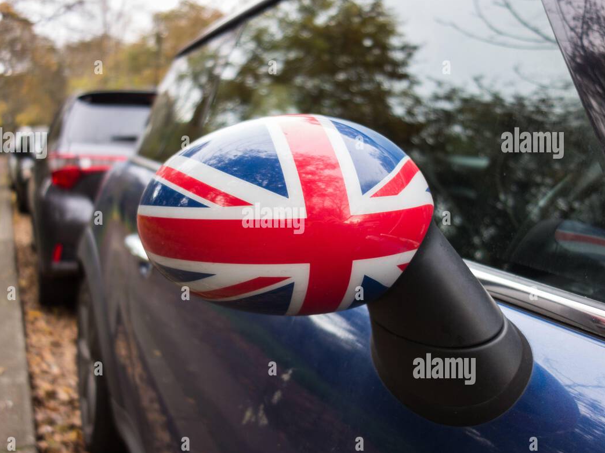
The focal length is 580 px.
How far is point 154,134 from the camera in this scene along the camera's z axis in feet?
9.52

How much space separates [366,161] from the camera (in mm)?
807

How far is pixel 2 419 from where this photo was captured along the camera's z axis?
306 centimetres

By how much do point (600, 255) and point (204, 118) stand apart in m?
1.71

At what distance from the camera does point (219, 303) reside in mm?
832

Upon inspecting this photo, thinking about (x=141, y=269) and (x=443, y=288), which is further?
(x=141, y=269)

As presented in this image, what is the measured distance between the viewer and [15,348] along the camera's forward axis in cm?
411

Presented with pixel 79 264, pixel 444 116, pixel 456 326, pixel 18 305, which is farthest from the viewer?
pixel 18 305

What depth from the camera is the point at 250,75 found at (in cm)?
245

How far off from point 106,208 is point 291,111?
3.24ft

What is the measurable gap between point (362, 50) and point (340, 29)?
0.41 ft

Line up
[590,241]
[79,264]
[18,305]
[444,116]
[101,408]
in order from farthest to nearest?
[18,305], [79,264], [101,408], [444,116], [590,241]

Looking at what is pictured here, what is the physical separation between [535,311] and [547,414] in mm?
224

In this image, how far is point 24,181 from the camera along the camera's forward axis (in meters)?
10.3

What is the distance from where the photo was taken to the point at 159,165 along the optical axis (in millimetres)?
2342

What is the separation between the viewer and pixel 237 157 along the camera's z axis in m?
0.79

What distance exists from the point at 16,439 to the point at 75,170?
8.08ft

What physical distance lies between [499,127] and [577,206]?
0.52m

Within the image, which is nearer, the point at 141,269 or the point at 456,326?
the point at 456,326

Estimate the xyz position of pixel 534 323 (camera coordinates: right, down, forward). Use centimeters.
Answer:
(40, 17, 102)

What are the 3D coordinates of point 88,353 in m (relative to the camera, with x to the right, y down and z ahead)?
(-1.02, 0.61, 2.69)

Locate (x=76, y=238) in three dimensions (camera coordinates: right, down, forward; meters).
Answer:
(-1.84, 0.10, 4.64)

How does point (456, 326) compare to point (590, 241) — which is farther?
point (590, 241)
